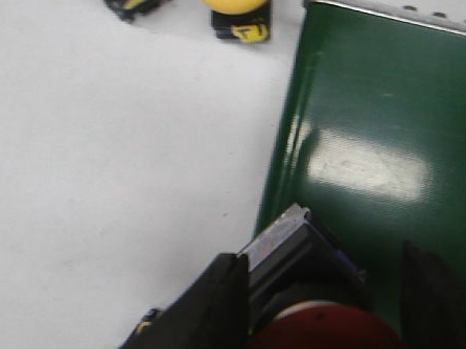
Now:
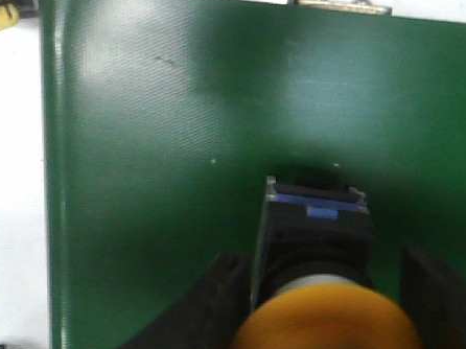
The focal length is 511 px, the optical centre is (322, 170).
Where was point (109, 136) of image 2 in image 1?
[332, 118]
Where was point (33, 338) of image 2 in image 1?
hidden
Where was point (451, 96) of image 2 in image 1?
out of view
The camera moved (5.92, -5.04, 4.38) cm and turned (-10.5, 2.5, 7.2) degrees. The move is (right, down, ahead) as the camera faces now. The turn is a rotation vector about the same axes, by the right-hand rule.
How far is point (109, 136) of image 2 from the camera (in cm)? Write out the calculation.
Match in image 1: (332, 118)
Lens distortion: small
Corrected for the turn = (332, 118) rotated by (10.5, -2.5, -7.2) degrees = (297, 21)
Parallax in x = 297 - 109 = 188 px
Pixels from centre = 297 - 322 = -25 px
Depth = (focal length * move right - pixels from centre * move ahead) / parallax = (511 * 5.92 - (-25) * 4.38) / 188 = (3025.12 - (-109.5)) / 188 = 3134.62 / 188 = 16.7 cm
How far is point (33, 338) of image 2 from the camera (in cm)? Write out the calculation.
Match in image 1: hidden, so can't triangulate
Depth: about 25.0 cm
